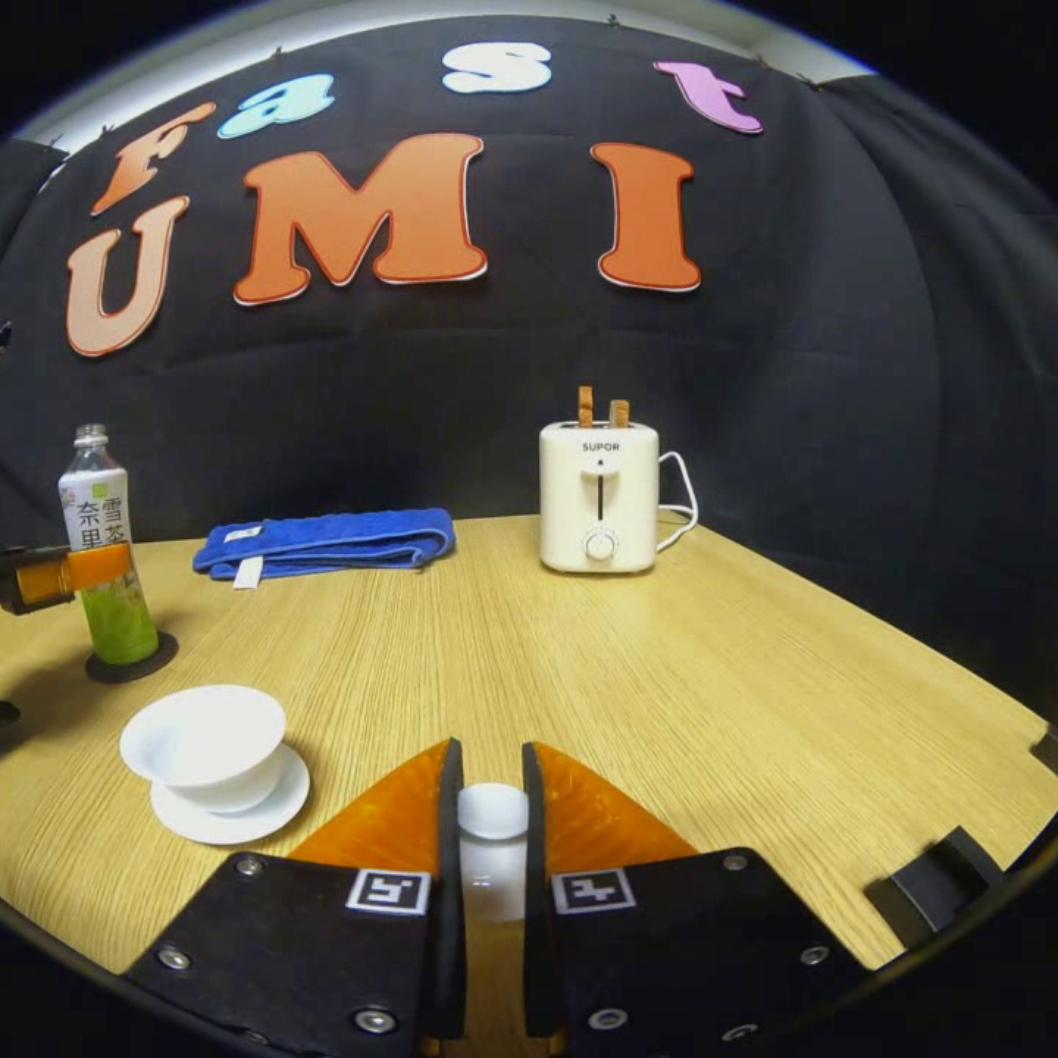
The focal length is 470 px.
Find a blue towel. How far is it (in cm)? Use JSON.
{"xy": [387, 538], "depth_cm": 56.2}
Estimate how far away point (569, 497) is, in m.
0.469
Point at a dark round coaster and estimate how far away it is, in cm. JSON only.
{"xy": [112, 673], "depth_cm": 28.5}
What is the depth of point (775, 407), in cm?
61.2
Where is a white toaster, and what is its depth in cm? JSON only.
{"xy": [595, 460], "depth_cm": 44.4}
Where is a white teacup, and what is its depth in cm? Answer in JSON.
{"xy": [197, 744], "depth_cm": 16.0}
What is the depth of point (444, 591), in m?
0.470
